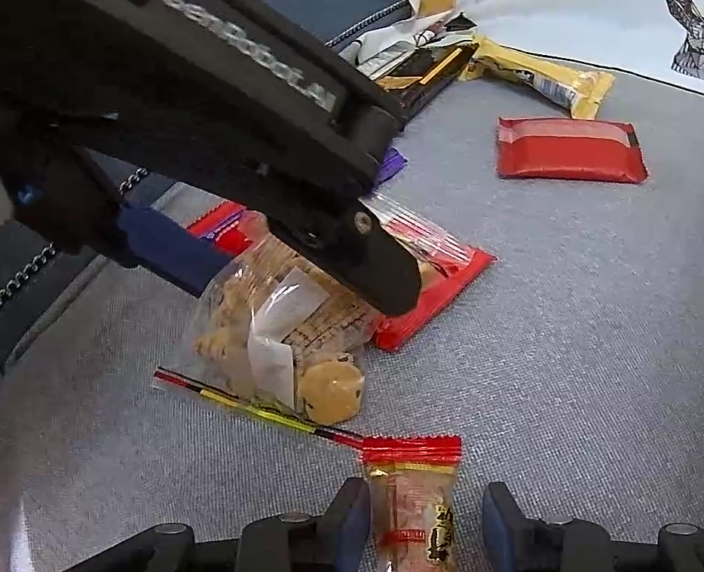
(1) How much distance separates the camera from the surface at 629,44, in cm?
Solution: Around 42 cm.
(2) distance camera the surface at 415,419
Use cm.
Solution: Around 19 cm.
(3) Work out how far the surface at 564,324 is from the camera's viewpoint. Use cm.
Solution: Around 21 cm.
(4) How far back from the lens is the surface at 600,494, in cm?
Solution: Around 16 cm.
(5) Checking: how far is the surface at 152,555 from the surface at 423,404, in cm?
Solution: Around 13 cm.
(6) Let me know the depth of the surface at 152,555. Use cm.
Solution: Around 8 cm.
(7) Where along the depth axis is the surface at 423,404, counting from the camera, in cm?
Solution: Around 19 cm.
